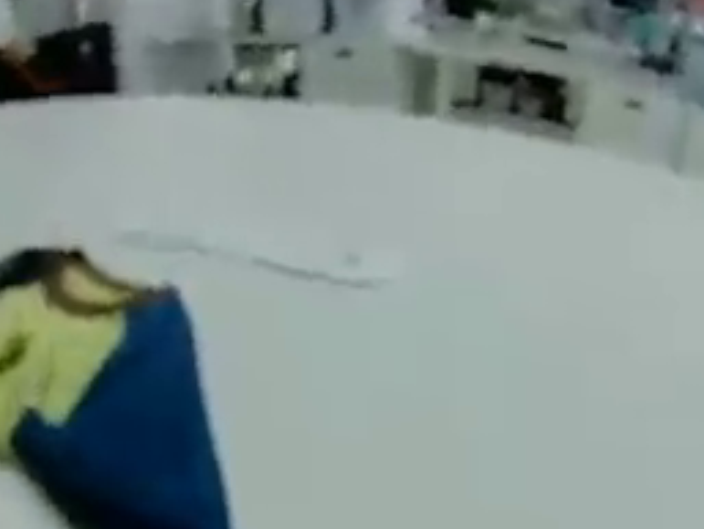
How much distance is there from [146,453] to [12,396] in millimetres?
100

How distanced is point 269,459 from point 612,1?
6.76m

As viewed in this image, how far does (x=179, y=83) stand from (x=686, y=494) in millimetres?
3178

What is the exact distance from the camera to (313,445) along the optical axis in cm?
30.5

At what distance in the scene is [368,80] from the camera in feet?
7.77

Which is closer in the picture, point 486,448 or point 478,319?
point 486,448

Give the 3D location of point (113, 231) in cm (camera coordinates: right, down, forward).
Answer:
(-24.2, -4.1, 55.4)

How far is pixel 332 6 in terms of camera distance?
2343mm

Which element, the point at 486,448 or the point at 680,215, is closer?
the point at 486,448

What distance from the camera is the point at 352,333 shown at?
1.323ft

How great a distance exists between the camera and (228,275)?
0.47m

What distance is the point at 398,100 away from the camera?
251.0 centimetres

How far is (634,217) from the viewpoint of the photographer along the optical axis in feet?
2.14

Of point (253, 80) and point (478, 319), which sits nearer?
point (478, 319)

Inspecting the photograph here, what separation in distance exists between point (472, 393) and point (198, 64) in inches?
124.87

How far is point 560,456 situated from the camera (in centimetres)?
30.1

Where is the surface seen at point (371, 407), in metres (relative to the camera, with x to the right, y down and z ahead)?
(0.011, 0.085, 0.335)

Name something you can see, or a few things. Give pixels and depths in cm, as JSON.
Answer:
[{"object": "blue sleeve", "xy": [168, 494], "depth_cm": 26.1}]
